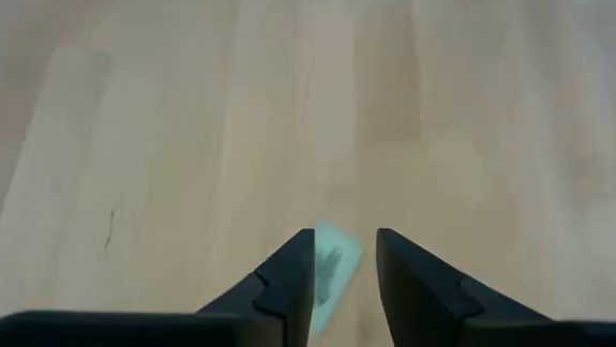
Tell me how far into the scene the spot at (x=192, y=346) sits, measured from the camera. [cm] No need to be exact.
The camera is 3 cm from the spot at (x=192, y=346).

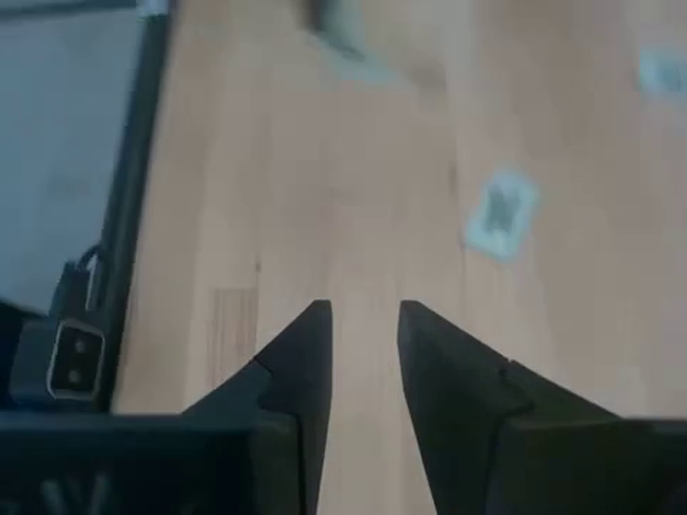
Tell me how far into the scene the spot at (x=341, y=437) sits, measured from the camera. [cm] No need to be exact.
The camera is 27 cm from the spot at (x=341, y=437).

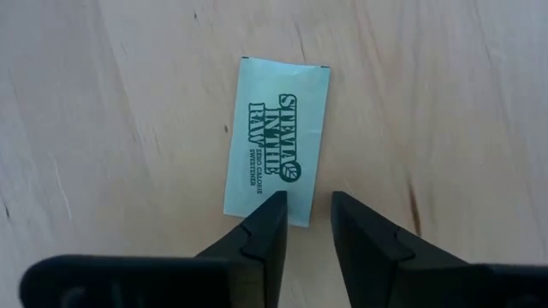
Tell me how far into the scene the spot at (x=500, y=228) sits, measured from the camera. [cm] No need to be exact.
The camera is 10 cm from the spot at (x=500, y=228).

